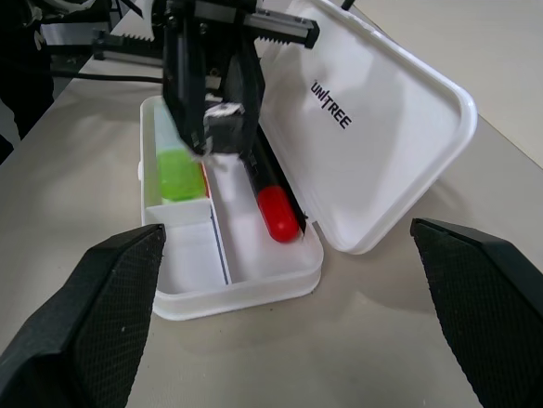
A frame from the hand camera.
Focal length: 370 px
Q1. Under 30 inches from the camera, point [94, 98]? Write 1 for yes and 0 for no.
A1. 1

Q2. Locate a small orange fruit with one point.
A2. small orange fruit not visible

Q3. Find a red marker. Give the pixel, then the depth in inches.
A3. [271, 189], 8.7 inches

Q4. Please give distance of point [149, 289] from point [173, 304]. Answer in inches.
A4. about 3.2 inches

